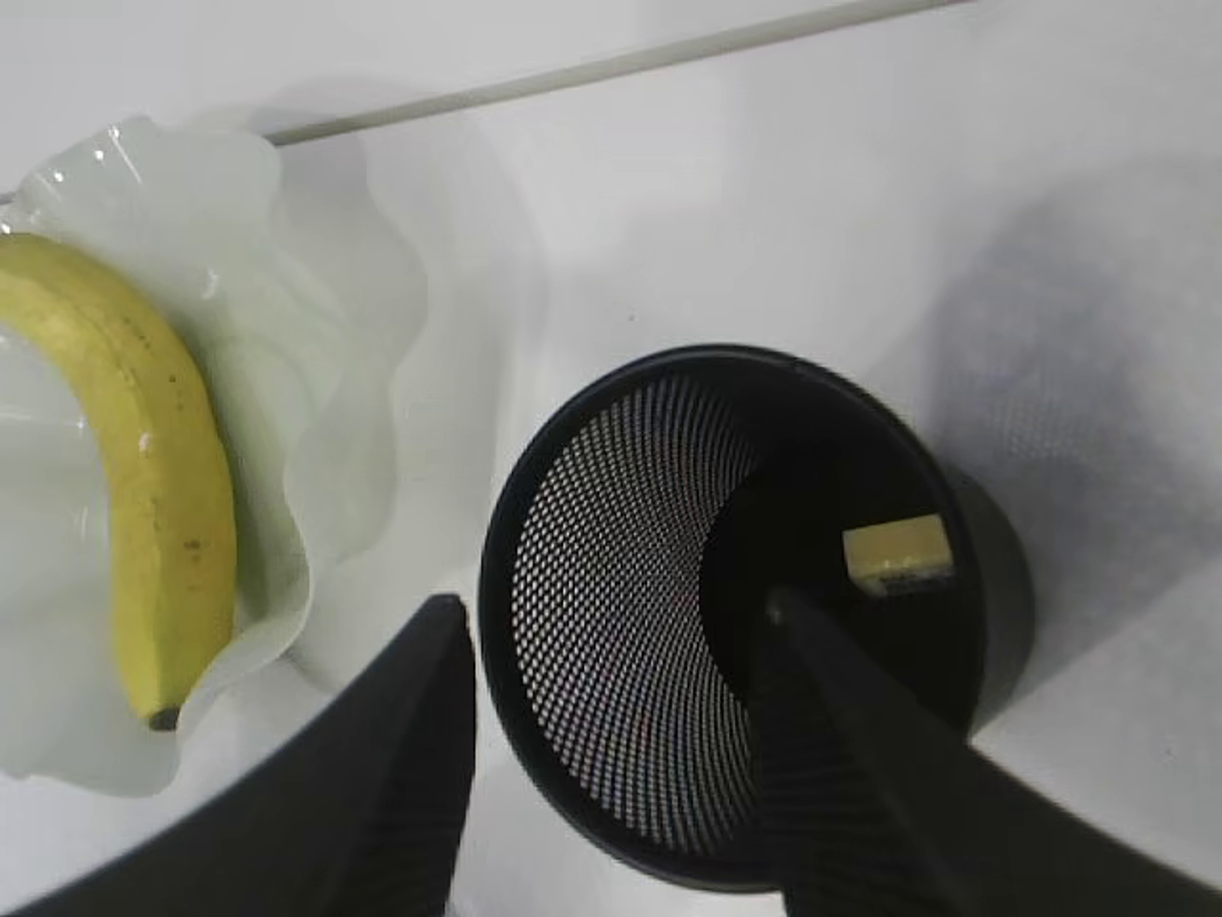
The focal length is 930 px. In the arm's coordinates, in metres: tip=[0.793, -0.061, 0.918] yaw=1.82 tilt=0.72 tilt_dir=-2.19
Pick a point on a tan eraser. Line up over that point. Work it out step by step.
Tan eraser: at (892, 558)
Spot straight below the gripper: (846, 569)
Gap right in the image: about 0.014 m
Gap up in the image: about 0.004 m
Image right, in the arm's axes = (cos(yaw), sin(yaw)) = (cos(1.82), sin(1.82)) = (-0.247, 0.969)
Image up, in the arm's axes = (-sin(yaw), cos(yaw)) = (-0.969, -0.247)
Move = gap right * image right + gap up * image up = 0.014 * (-0.247, 0.969) + 0.004 * (-0.969, -0.247) = (-0.007, 0.013) m
Target = tip + move = (0.793, -0.061) + (-0.007, 0.013) = (0.786, -0.048) m
Distance to move = sqrt((-0.007)^2 + 0.013^2) = 0.015 m
Already lined up (within 0.02 m)? 0.015 < 0.02, so yes
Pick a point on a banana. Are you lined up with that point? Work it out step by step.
Banana: at (128, 371)
Spot straight below the gripper: (846, 569)
Gap right in the image: about -0.244 m
Gap up in the image: about 0.066 m
Image right, in the arm's axes = (cos(yaw), sin(yaw)) = (cos(1.82), sin(1.82)) = (-0.247, 0.969)
Image up, in the arm's axes = (-sin(yaw), cos(yaw)) = (-0.969, -0.247)
Move = gap right * image right + gap up * image up = -0.244 * (-0.247, 0.969) + 0.066 * (-0.969, -0.247) = (-0.004, -0.253) m
Target = tip + move = (0.793, -0.061) + (-0.004, -0.253) = (0.789, -0.314) m
Distance to move = sqrt((-0.004)^2 + (-0.253)^2) = 0.253 m
Lined up (within 0.02 m)? 0.253 >= 0.02, so no
